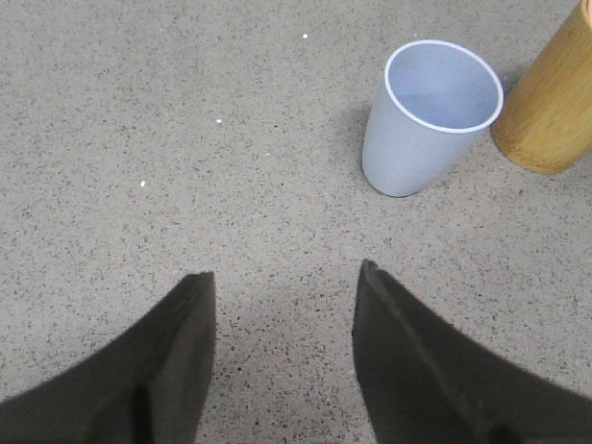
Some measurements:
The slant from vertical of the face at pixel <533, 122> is 1 deg.
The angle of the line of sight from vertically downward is 28 deg.
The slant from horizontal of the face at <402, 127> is 86 deg.
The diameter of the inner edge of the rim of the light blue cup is 7 cm.
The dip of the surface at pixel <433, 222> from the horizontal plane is 0 deg.
